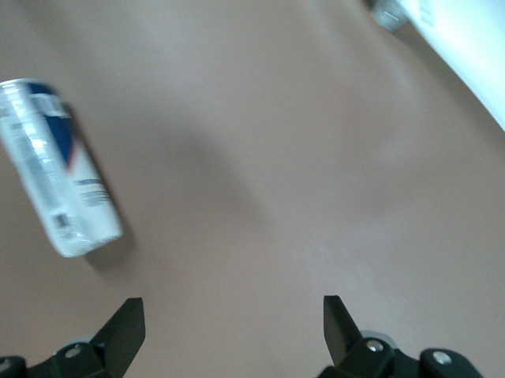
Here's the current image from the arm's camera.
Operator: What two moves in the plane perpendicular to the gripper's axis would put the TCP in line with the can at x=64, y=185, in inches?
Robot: 8.1 inches left, 1.7 inches up
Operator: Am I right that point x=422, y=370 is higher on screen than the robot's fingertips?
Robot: no
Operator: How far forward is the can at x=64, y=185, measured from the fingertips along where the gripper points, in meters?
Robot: 0.191 meters
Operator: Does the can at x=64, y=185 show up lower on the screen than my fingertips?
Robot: no
